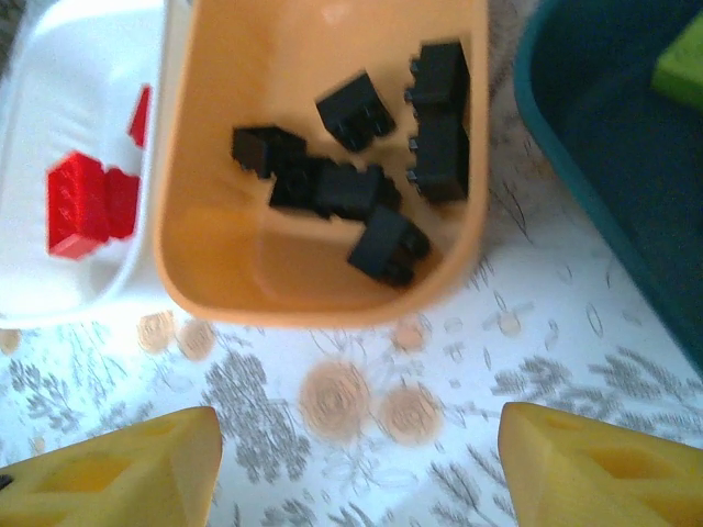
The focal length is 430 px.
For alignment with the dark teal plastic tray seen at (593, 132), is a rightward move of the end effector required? Yes.
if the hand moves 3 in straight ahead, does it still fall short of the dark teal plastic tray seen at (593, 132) Yes.
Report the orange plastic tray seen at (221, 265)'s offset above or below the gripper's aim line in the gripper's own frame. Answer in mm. Shift 30 mm down.
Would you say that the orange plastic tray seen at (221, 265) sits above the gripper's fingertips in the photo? Yes.
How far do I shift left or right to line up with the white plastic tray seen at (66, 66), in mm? About 235 mm to the left.
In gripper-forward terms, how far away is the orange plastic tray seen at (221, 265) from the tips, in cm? About 14.7 cm, forward only.
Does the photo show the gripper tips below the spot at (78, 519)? No.
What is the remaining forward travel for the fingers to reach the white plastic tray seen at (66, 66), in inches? 12.4 in.
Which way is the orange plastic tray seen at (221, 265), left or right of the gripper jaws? Left, judging by the image.
